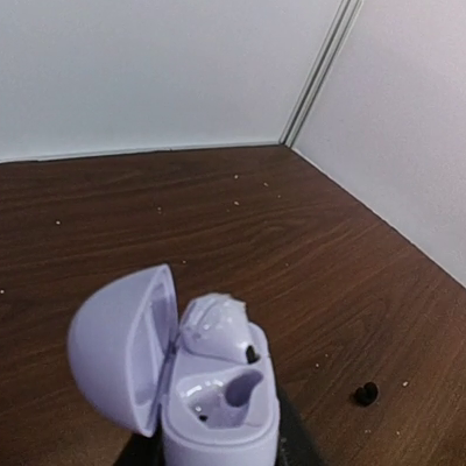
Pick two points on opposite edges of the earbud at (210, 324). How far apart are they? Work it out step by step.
True span: about 1.5 cm
Edge pixels: (183, 318), (251, 333)
Span in pixels = sqrt((251 - 183)^2 + (333 - 318)^2) = 70 px
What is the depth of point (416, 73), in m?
0.725
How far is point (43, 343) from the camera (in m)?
0.298
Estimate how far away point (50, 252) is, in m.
0.388
